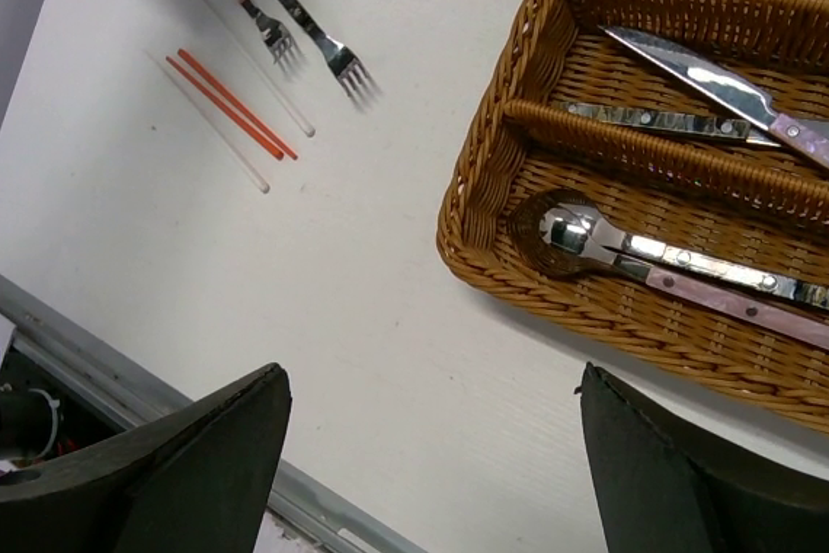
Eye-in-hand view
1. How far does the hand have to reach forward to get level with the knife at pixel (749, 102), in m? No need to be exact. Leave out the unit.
0.22
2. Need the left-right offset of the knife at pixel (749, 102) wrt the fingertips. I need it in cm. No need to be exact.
right: 17
